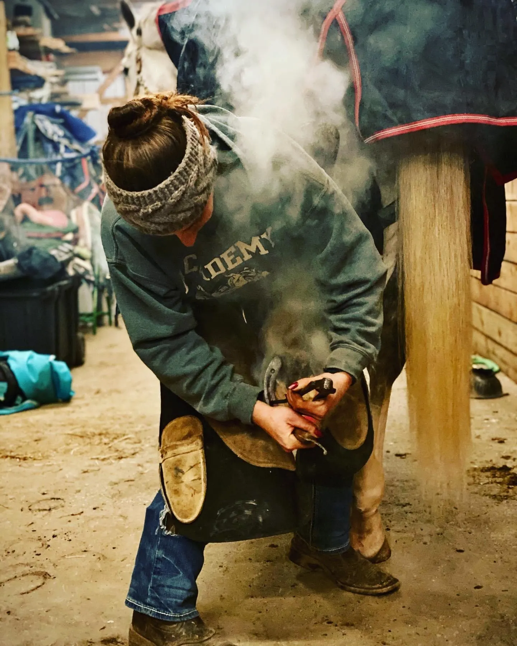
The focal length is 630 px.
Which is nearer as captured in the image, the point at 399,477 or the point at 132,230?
the point at 132,230

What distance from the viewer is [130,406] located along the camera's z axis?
294 cm

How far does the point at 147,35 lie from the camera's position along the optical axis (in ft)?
5.75

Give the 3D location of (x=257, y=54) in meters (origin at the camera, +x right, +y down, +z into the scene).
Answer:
(0.00, -0.62, 1.45)

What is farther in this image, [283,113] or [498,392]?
[498,392]

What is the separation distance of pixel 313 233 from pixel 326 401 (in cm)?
33

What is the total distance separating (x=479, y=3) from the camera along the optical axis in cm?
118

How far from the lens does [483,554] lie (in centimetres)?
156

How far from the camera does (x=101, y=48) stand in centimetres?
644

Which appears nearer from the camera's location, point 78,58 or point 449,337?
point 449,337

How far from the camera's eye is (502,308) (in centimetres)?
295

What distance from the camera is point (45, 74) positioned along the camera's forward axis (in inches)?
227

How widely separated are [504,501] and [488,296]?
151 centimetres

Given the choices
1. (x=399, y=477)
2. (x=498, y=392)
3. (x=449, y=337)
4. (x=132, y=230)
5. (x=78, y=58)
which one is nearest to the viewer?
(x=132, y=230)

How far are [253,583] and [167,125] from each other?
1063 millimetres

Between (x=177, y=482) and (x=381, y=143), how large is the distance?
818 millimetres

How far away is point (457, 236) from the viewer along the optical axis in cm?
136

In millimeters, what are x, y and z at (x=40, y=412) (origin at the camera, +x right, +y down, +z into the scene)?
(-1007, 413, 2920)

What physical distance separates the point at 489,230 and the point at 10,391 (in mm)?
2284

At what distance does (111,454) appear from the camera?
7.77 ft

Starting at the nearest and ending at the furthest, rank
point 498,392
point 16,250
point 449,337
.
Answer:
point 449,337 → point 498,392 → point 16,250

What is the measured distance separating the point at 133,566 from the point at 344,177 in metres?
1.08

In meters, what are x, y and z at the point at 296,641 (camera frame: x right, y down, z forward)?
(0.08, 0.65, 1.28)
